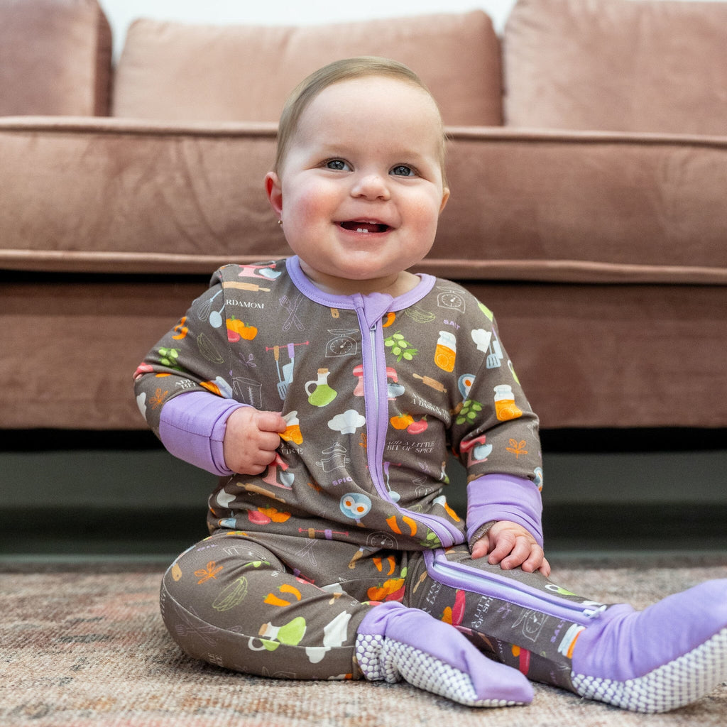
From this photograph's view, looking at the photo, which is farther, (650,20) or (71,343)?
(650,20)

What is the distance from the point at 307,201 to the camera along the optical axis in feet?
2.40

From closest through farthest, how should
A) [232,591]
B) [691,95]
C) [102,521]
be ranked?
[232,591], [102,521], [691,95]

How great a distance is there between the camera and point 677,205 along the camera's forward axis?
1004 mm

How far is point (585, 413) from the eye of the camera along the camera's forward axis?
104 cm

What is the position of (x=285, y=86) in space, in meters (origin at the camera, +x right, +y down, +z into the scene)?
(-0.17, -0.59, 1.68)

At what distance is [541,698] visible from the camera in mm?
564

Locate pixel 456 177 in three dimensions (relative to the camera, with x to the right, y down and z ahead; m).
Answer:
(0.12, -0.24, 0.99)

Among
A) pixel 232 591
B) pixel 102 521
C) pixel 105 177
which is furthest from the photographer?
pixel 102 521

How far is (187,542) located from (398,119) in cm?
70

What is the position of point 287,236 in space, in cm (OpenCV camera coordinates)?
(-7, -13, 77)

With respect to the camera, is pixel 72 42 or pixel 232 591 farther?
pixel 72 42

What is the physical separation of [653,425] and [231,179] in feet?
2.11

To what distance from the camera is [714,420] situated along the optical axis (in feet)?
3.46

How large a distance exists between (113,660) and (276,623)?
0.47 ft

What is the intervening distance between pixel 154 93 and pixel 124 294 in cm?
86

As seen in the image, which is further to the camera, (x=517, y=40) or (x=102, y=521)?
(x=517, y=40)

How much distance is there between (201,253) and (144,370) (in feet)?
0.81

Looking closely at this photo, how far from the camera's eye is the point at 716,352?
1.05 m

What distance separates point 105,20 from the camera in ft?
5.83

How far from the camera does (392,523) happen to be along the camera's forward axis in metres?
0.71

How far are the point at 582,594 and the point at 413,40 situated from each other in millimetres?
1294

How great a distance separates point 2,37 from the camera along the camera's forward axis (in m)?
1.66
